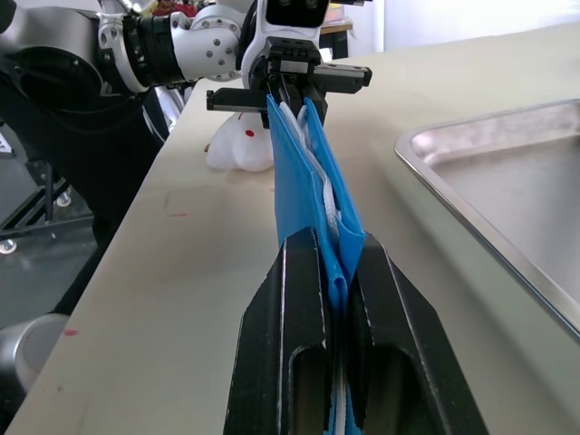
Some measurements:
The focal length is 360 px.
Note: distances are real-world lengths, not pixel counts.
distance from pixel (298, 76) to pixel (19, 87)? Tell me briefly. Looks like 23.5 cm.
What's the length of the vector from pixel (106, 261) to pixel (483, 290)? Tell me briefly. Roughly 23.4 cm.
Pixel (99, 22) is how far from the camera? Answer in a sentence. The camera is 30.4 cm from pixel (99, 22).
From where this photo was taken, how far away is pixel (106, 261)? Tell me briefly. 24.5 cm.
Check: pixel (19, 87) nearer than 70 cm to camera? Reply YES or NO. YES
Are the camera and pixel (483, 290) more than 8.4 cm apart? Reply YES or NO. YES
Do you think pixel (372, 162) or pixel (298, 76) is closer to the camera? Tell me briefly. pixel (298, 76)
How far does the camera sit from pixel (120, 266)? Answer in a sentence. I'd estimate 23.8 cm.
